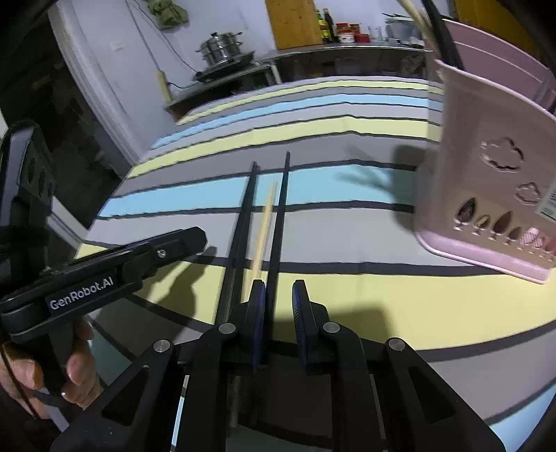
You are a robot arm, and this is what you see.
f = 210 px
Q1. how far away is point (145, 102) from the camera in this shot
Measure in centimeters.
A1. 92.9 cm

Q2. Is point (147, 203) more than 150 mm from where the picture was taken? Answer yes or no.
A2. yes

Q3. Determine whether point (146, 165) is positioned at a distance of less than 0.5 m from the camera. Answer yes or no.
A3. yes

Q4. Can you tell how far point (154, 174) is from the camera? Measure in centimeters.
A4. 31.0 cm

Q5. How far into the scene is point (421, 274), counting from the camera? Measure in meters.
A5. 0.106 m

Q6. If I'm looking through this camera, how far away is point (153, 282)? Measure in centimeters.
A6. 16.9 cm

